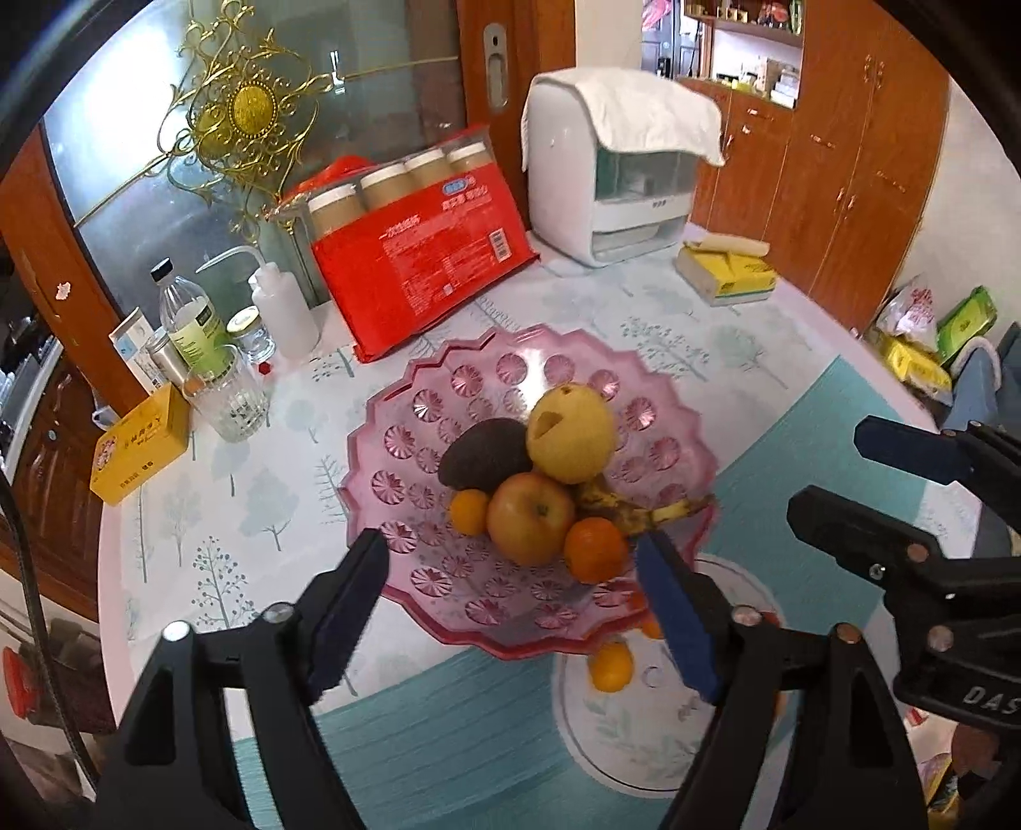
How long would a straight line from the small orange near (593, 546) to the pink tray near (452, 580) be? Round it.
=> 10 centimeters
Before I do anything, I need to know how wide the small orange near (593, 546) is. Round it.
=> 4 centimeters
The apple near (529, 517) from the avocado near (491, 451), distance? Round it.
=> 6 centimeters
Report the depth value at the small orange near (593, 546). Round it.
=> 24 centimeters
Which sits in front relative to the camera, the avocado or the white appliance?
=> The avocado
